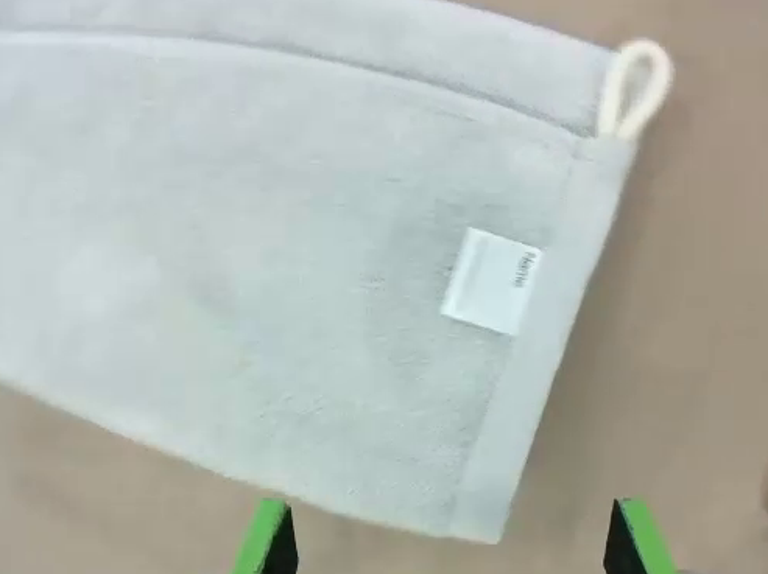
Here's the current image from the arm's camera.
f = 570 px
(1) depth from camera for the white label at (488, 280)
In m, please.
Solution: 0.194 metres.
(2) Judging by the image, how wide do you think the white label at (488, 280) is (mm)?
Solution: 27 millimetres.
